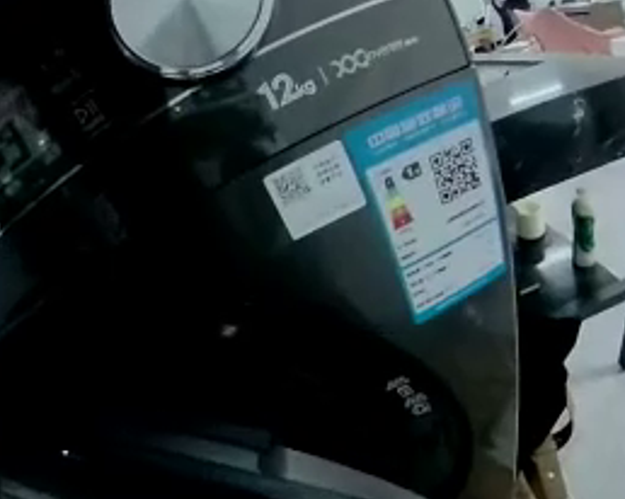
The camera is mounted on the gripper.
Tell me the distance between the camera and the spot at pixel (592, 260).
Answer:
~889 millimetres
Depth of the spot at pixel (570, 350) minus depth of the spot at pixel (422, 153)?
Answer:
~374 millimetres
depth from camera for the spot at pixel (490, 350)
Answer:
~232 millimetres
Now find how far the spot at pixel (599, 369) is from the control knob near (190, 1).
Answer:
~1317 millimetres
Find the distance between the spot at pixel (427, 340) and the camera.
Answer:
~217 millimetres
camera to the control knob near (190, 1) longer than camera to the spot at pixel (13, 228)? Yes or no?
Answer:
no
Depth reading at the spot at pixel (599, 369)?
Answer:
~955 millimetres
